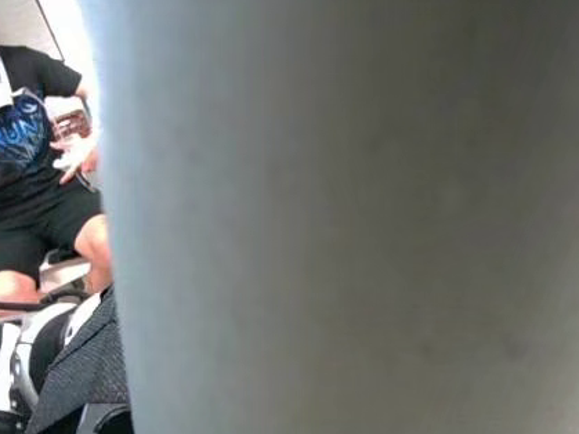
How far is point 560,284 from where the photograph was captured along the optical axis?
0.170 ft

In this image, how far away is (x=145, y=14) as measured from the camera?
0.046 meters

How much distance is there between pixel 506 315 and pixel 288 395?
0.021 m

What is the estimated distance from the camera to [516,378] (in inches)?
2.14

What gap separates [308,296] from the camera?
4.9 cm

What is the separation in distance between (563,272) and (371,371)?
0.019 m

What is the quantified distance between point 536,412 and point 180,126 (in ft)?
0.145

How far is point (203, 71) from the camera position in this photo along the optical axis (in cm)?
4.6

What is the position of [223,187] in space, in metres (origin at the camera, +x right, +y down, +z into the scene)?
(-0.006, -0.002, 0.046)

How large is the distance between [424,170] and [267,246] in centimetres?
1.4

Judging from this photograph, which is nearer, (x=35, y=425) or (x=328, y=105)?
(x=328, y=105)

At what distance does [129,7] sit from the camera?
0.154 feet

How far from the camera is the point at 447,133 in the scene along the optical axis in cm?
4.2

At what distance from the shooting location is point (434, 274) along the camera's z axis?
4.8cm

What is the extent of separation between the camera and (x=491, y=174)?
0.044 m

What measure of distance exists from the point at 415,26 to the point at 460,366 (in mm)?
30

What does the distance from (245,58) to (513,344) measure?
0.113 feet

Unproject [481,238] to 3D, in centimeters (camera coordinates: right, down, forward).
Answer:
(1.6, 0.2, 4.8)

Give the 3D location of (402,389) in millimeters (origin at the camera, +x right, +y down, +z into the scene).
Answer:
(10, 16, 53)
